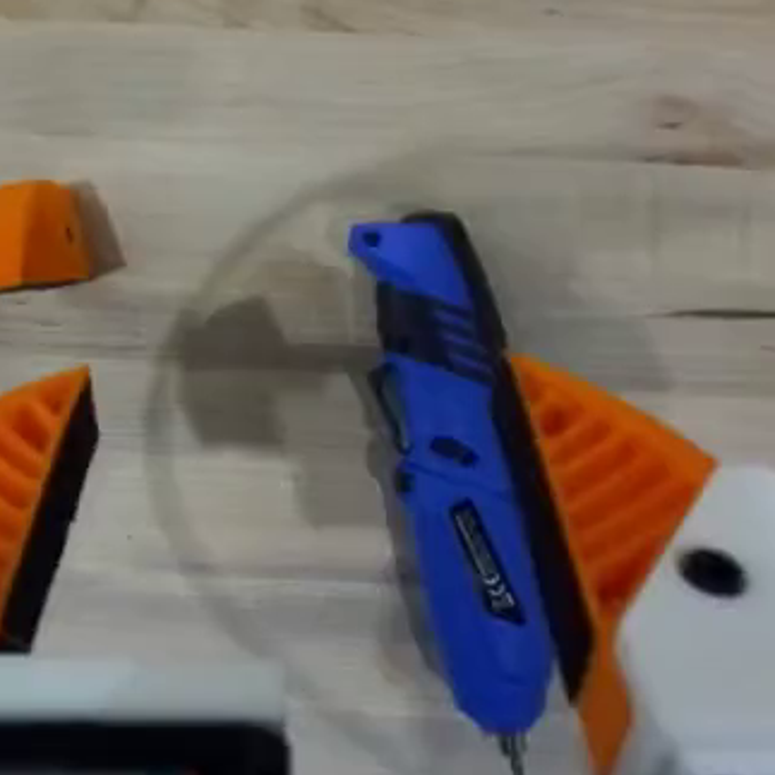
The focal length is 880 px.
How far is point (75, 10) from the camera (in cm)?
35.6
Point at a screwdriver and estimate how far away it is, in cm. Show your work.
Pixel: (457, 473)
Edge pixels: (391, 222), (537, 719)
Apparent size = √((537 - 391)² + (719 - 222)²) = 518 px
Physical size ≈ 19.7 cm
Distance from the camera = focal length × physical size / apparent size = 880 × 19.7 / 518 = 33.5 cm
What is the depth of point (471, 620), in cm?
32.8
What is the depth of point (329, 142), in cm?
35.6
